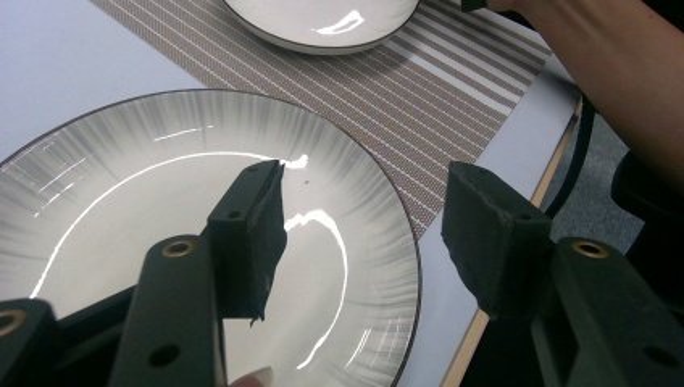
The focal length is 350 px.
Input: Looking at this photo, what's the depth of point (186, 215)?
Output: 6.9 in
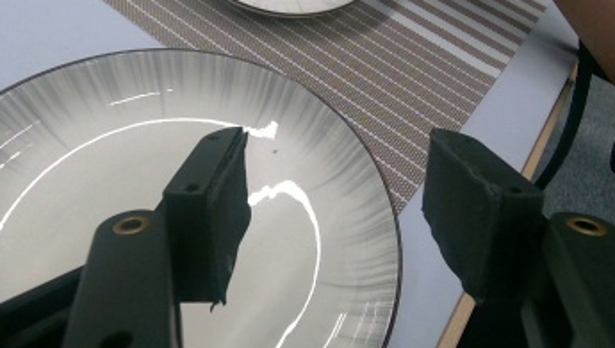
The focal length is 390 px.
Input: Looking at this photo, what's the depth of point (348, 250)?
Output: 6.6 in
